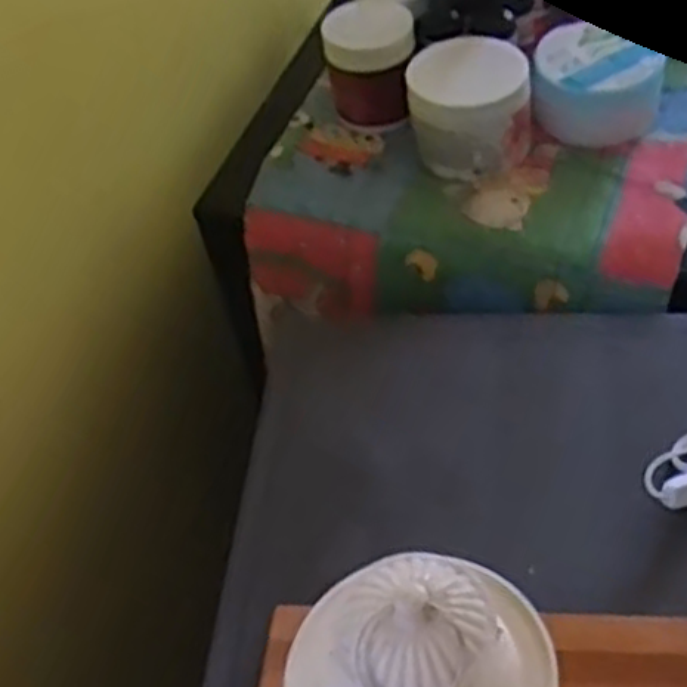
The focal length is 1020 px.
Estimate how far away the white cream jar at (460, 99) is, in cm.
77.5
